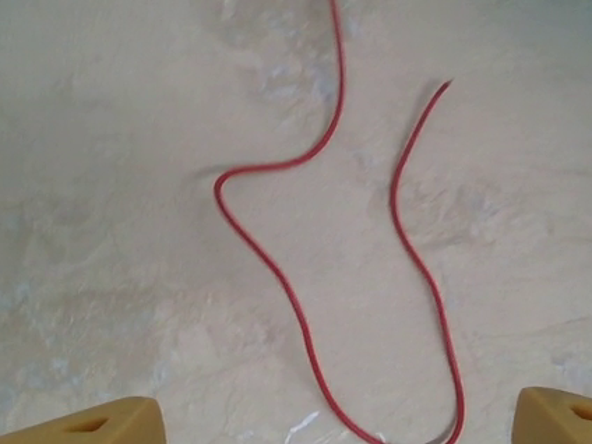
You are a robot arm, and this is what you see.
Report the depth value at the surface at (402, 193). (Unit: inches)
11.4
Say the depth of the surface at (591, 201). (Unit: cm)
33.7
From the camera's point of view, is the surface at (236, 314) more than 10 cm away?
yes
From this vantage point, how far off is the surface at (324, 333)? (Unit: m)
0.257
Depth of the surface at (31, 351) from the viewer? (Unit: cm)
21.5
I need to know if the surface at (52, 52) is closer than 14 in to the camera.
yes
